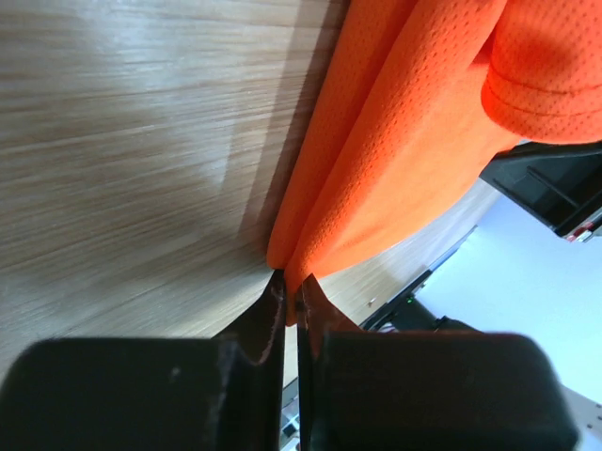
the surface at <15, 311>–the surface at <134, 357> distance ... 0.05m
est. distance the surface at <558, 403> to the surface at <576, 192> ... 0.30m
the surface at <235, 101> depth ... 0.07m
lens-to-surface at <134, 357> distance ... 0.03m
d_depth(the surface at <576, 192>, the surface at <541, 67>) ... 0.18m
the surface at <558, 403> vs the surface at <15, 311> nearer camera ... The surface at <558, 403>
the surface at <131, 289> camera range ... 0.09m
